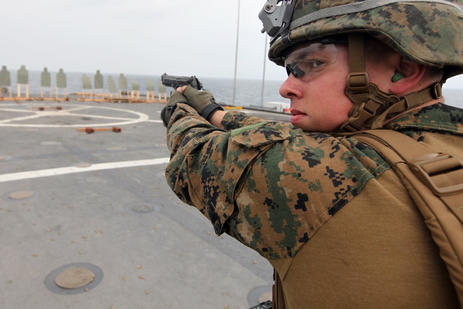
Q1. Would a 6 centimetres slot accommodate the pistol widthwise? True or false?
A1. True.

